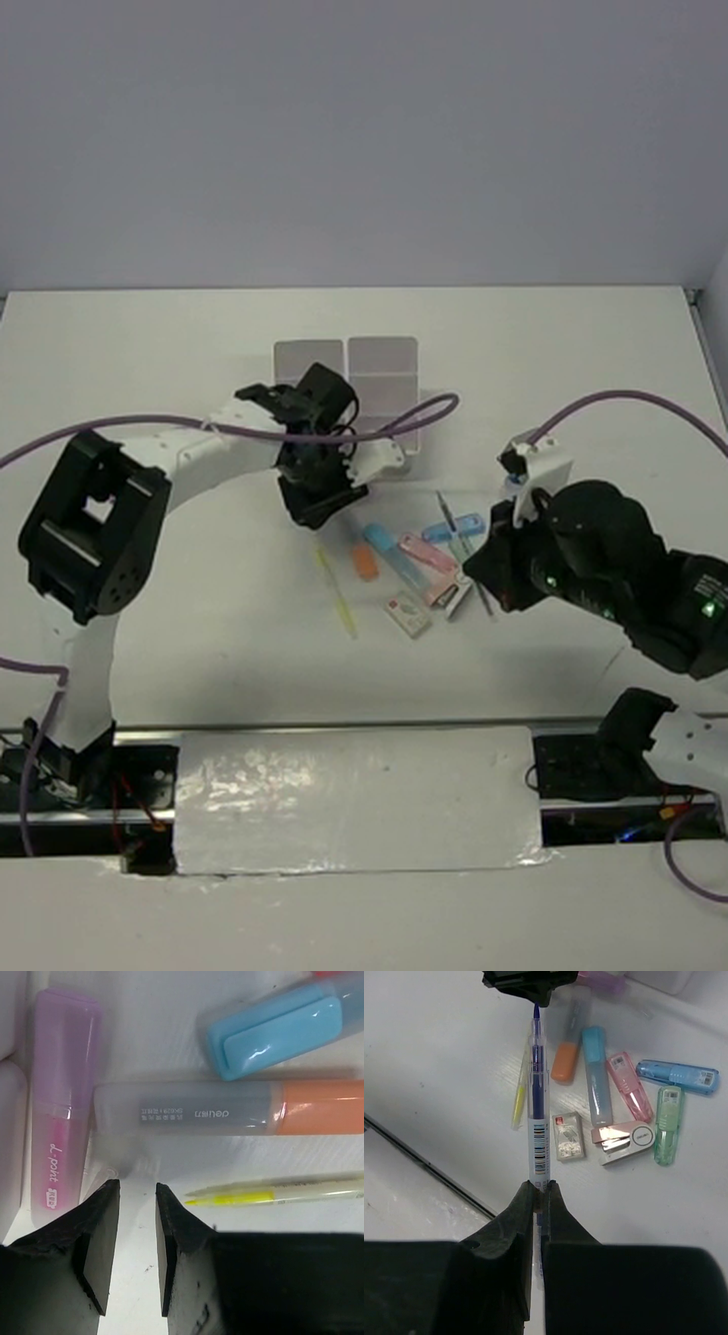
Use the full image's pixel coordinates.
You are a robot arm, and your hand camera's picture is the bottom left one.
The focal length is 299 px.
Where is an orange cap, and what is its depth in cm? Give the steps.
Pixel: (330, 1108)
Opposite edges: (329, 1080), (330, 1134)
Apparent span = sqrt((330 - 329)^2 + (1134 - 1080)^2) = 54 px
Real span ≈ 2.2 cm
Distance from the camera = focal length * real span / apparent span = 299 * 2.2 / 54 = 12.2 cm
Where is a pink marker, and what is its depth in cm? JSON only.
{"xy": [61, 1108], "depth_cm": 12.0}
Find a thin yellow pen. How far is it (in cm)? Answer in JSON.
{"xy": [284, 1191], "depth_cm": 15.4}
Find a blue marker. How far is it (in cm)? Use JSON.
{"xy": [277, 1028], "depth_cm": 10.4}
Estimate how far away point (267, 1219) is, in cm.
17.2
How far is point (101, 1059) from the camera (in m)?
0.125
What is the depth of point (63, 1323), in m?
0.069
